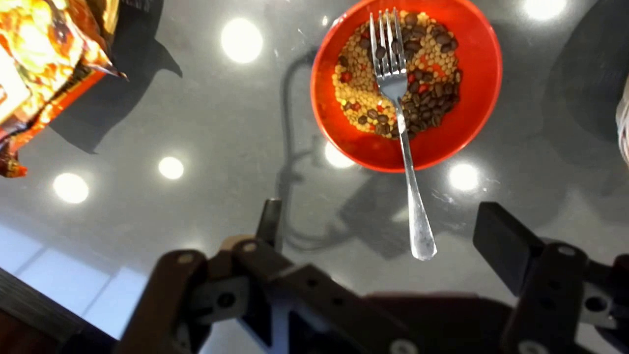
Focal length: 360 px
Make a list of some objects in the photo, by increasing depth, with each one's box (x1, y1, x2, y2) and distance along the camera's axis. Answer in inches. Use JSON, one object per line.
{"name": "red bowl", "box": [311, 0, 503, 173], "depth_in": 10.8}
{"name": "brown coffee bean", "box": [411, 25, 427, 37], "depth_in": 11.2}
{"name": "brown coffee bean", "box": [404, 12, 418, 26], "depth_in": 11.2}
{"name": "brown coffee bean", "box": [435, 33, 452, 45], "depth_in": 11.2}
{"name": "brown coffee bean", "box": [404, 41, 422, 53], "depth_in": 11.4}

